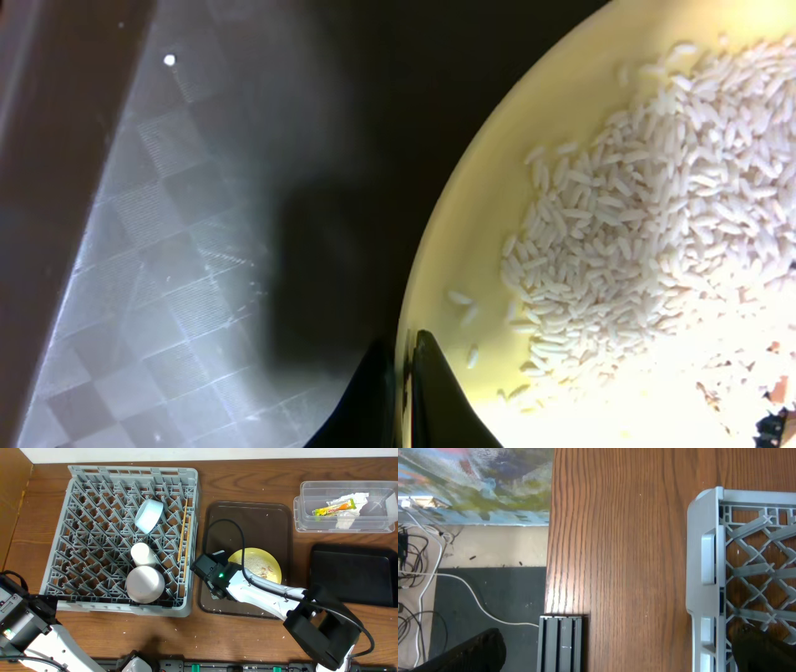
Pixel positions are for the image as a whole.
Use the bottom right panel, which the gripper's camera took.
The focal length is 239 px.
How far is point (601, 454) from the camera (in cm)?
38.5
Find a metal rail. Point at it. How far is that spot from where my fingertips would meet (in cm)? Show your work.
Where the fingertips would meet: at (612, 639), depth ≈ 9.5 cm
Metal rail: at (561, 651), depth ≈ 32.0 cm
Ahead = object depth - fingertip depth = 32.0 - 9.5 = 22.5 cm
Right of the fingertips ≈ -7.2 cm
Down from the fingertips ≈ 9.5 cm
Distance = √(ahead² + right² + down²) = √(22.5² + (-7.2)² + 9.5²) = 25.5 cm
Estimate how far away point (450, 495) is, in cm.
87.7
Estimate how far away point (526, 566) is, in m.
1.30
